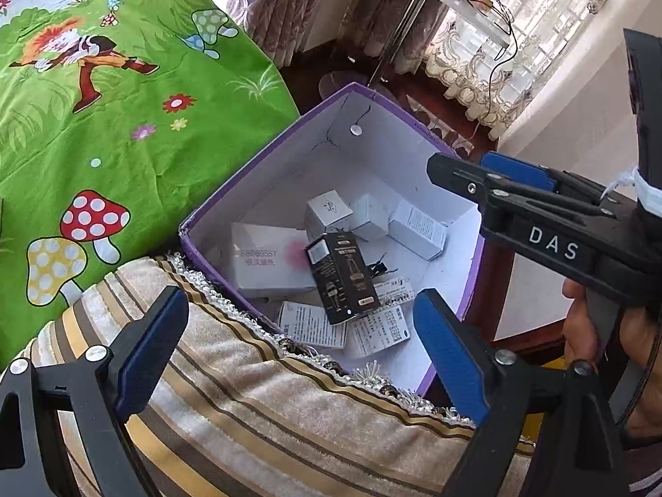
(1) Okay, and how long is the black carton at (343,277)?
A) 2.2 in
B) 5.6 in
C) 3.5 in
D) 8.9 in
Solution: C)
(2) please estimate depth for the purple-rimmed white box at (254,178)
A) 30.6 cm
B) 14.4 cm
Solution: A)
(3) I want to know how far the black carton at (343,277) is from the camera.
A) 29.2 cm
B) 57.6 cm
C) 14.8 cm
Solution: A)
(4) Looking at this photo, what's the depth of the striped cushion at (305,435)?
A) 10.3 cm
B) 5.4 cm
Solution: A)
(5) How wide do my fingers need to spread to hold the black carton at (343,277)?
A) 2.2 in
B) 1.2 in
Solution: A)
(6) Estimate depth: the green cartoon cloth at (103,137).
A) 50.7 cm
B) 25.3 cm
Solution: B)
